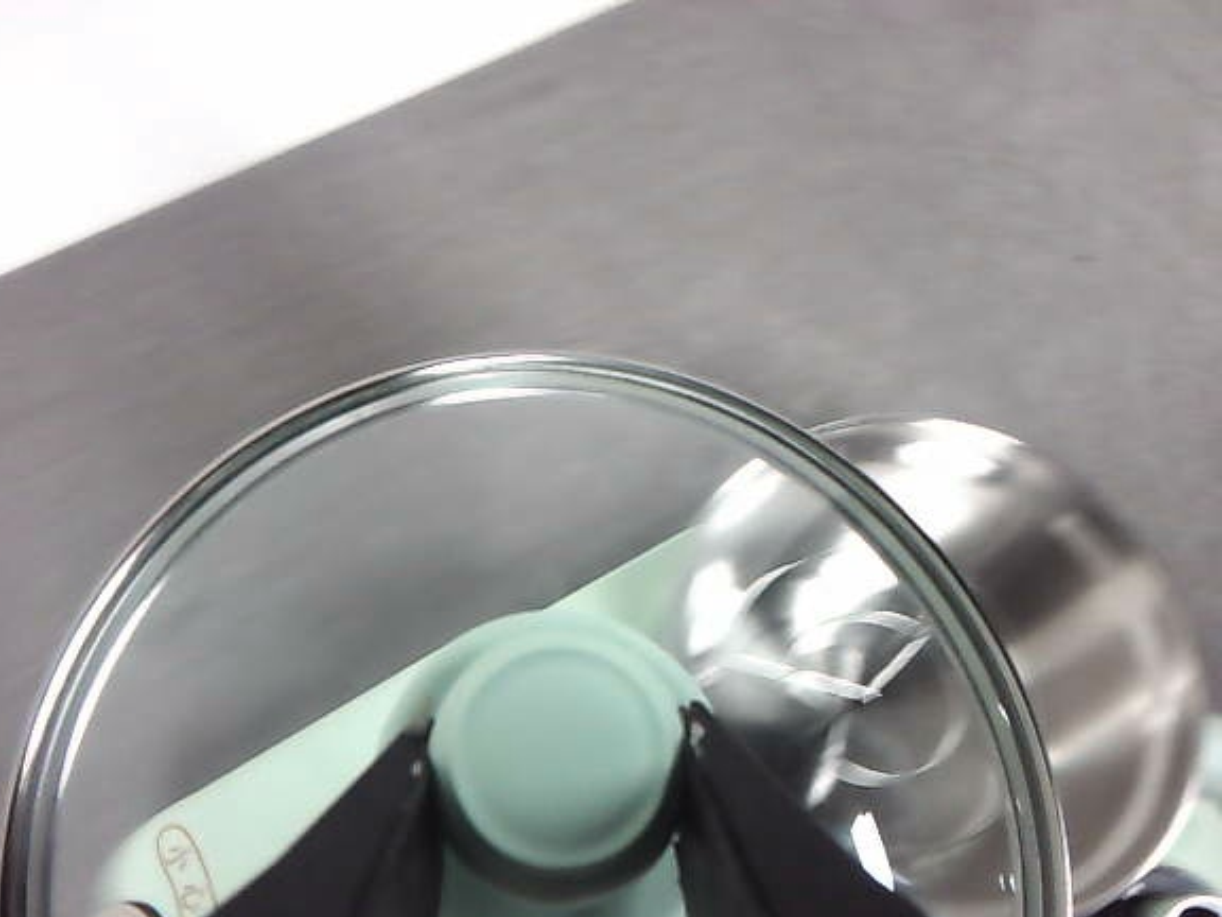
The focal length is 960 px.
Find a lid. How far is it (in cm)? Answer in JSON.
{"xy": [469, 540], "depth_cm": 39.7}
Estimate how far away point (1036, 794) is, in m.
0.151
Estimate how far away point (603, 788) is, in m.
0.106
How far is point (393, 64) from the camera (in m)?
0.529
